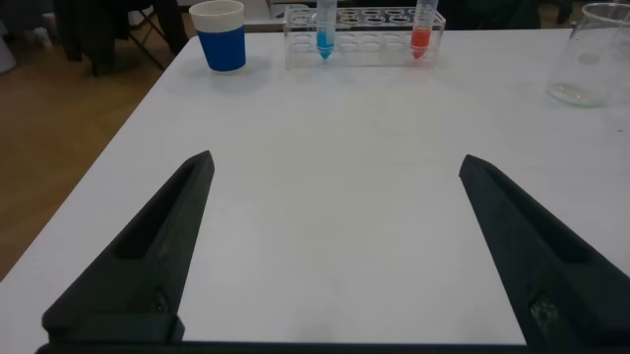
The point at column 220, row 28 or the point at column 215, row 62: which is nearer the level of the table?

The point at column 215, row 62

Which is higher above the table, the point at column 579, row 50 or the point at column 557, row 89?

The point at column 579, row 50

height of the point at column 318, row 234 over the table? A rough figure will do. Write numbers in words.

Zero centimetres

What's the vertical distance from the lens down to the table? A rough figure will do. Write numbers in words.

Twenty-three centimetres

